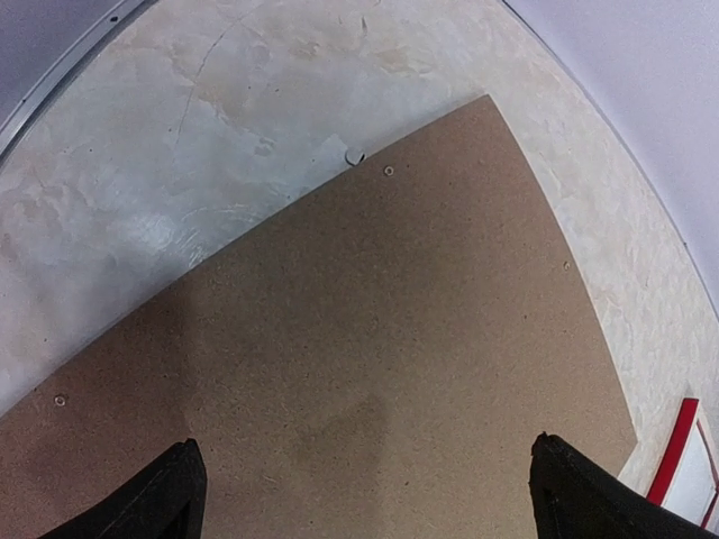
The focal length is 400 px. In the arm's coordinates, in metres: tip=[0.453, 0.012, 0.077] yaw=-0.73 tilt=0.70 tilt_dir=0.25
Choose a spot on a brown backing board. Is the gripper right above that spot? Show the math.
Brown backing board: at (367, 359)
Where the gripper would land: (297, 412)
Gap right in the picture ≈ 0.032 m
Gap up in the picture ≈ 0.020 m
Picture right, in the arm's axes = (cos(yaw), sin(yaw)) = (cos(-0.73), sin(-0.73)) = (0.745, -0.667)
Picture up, in the arm's axes = (-sin(yaw), cos(yaw)) = (0.667, 0.745)
Move = gap right × picture right + gap up × picture up = 0.032 × (0.745, -0.667) + 0.020 × (0.667, 0.745) = (0.037, -0.006) m
Target = tip + move = (0.453, 0.012) + (0.037, -0.006) = (0.490, 0.006) m
Distance to move = √(0.037² + (-0.006)²) = 0.037 m
Lined up (within 0.02 m)? 0.037 ≥ 0.02, so no
